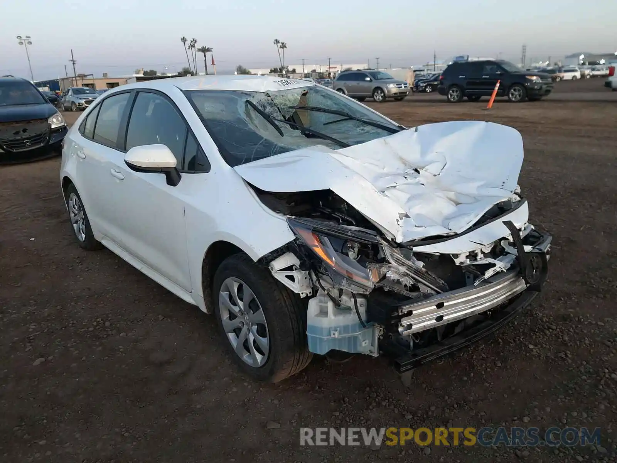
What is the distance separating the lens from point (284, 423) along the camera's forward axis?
259 centimetres

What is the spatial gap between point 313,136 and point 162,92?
1198mm

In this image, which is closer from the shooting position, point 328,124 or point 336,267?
point 336,267

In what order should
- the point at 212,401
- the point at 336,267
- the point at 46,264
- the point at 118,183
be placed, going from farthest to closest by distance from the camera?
the point at 46,264 → the point at 118,183 → the point at 212,401 → the point at 336,267

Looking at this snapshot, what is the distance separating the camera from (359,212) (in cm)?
253

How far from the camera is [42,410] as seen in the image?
8.98 feet

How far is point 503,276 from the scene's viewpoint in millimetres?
2650

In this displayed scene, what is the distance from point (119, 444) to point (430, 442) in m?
1.63

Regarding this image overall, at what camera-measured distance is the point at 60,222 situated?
615 cm

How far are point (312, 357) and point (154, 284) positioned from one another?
6.86 ft

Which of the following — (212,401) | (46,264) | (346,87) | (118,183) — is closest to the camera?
(212,401)

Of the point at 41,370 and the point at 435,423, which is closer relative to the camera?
the point at 435,423

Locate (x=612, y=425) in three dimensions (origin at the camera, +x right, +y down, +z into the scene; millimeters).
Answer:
(1584, 1008, 2449)

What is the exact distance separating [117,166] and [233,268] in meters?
1.75

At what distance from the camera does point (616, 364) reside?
291cm

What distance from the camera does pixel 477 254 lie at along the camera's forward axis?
104 inches

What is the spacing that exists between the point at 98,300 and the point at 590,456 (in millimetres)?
3635

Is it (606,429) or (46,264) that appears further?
(46,264)

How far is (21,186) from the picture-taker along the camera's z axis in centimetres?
830

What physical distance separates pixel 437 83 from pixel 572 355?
107 ft

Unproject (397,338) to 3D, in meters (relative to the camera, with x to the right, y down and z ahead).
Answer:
(0.45, 0.54, 2.38)

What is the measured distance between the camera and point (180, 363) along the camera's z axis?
3.15 meters

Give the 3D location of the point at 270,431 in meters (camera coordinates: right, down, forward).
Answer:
(-0.21, 1.08, 2.54)
